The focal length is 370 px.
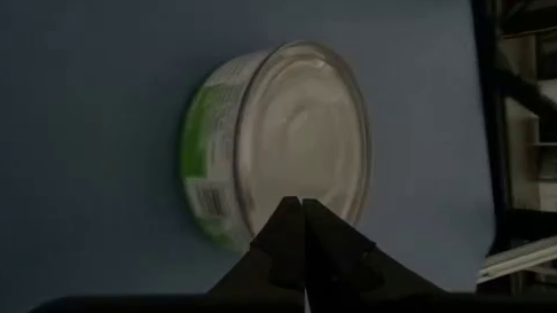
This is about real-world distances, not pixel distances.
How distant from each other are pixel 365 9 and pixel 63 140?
0.665 feet

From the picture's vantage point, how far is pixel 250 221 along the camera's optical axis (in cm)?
11.8

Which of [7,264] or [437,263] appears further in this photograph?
[437,263]

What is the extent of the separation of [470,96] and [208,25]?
403 mm

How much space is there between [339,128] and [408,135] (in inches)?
6.76

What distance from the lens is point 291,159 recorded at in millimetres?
134

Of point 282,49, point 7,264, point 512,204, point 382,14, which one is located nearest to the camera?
point 7,264

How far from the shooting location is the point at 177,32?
5.21 inches

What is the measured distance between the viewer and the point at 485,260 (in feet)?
1.636

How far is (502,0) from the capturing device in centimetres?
43.7

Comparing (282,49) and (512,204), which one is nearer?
(282,49)

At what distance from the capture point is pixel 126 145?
0.119 meters

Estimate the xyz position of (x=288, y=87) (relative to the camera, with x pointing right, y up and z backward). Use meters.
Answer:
(0.003, 0.024, -0.130)

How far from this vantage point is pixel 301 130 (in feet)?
0.450

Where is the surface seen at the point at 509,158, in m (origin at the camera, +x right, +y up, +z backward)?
(0.327, -0.003, -0.528)

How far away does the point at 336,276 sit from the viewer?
0.067 m

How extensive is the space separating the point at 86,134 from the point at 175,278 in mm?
59

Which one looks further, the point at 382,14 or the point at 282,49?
the point at 382,14

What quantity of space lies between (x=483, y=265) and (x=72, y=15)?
544mm

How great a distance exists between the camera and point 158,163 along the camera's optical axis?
0.127 m

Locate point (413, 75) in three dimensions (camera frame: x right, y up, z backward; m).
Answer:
(0.112, 0.068, -0.309)

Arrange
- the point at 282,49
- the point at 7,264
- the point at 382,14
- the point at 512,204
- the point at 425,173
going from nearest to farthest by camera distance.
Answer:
the point at 7,264, the point at 282,49, the point at 382,14, the point at 425,173, the point at 512,204

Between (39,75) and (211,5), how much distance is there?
70 mm
